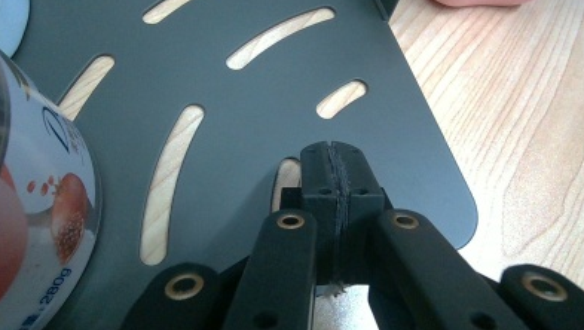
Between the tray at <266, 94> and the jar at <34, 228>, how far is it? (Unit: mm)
about 82 mm
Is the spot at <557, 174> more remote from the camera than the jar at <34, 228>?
yes
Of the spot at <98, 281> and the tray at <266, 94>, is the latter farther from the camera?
yes
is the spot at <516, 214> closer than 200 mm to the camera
yes
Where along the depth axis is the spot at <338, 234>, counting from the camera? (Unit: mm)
about 73 mm
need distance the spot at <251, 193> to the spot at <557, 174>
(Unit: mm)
about 123 mm
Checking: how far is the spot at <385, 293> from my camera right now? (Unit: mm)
about 63 mm
